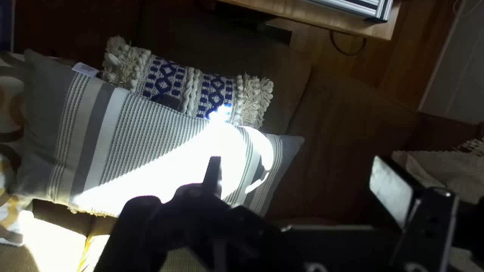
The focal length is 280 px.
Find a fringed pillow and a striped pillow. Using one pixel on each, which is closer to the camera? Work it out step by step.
Fringed pillow: pixel (194, 91), depth ≈ 71.5 cm
Striped pillow: pixel (116, 149), depth ≈ 56.5 cm
Comparison: 56.5 < 71.5
Closer to the camera: striped pillow
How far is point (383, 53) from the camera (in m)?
1.511
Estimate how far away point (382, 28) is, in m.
0.660
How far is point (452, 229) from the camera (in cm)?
8.8
